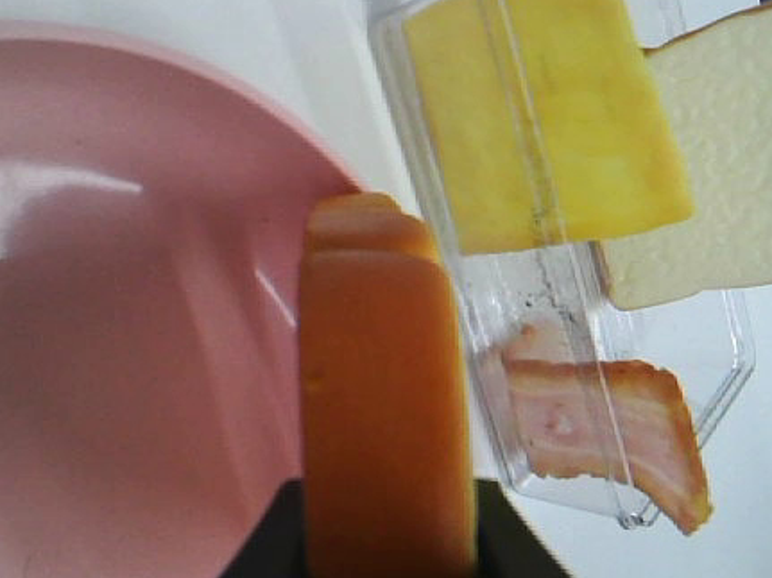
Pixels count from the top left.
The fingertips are 4.0 in off the work surface.
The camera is 7.2 in above the work surface.
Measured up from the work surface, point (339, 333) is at 4.8 in.
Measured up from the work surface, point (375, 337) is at 4.9 in.
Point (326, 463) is 4.8 in above the work surface.
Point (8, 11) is 0.0 in above the work surface.
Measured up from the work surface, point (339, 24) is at 0.0 in.
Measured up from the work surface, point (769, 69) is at 3.3 in.
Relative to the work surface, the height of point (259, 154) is 1.0 in.
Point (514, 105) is 1.9 in above the work surface.
